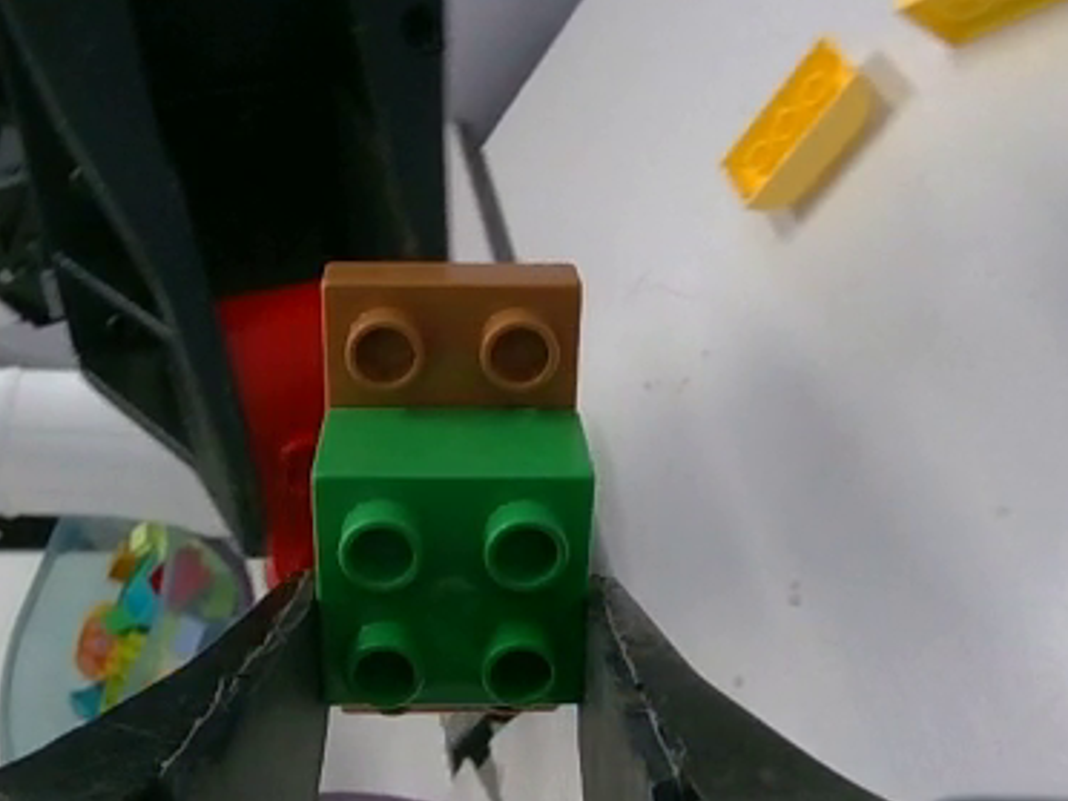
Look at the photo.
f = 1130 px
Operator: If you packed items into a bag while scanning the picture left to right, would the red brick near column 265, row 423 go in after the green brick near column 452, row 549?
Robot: no
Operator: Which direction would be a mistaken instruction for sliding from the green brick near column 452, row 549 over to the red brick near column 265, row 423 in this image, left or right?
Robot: right
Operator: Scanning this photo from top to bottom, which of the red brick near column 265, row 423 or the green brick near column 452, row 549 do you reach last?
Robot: the green brick
